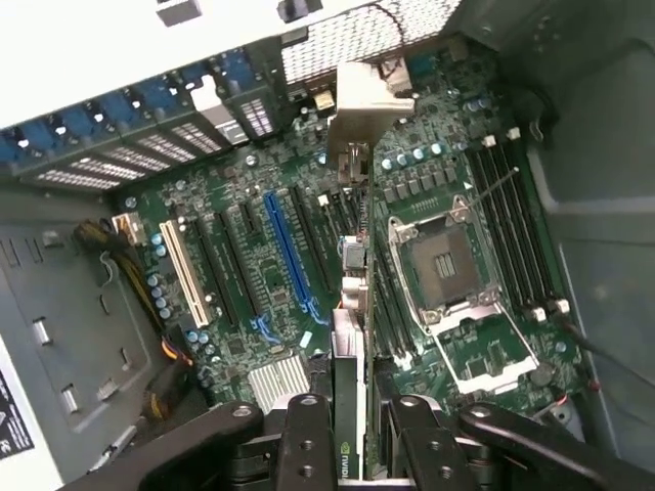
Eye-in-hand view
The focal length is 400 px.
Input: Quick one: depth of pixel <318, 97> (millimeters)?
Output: ~300 mm
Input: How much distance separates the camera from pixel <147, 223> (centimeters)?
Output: ~31.8 cm
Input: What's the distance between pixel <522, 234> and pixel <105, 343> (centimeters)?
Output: ~31.8 cm
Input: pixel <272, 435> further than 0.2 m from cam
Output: nope
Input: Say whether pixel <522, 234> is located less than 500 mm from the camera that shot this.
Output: yep
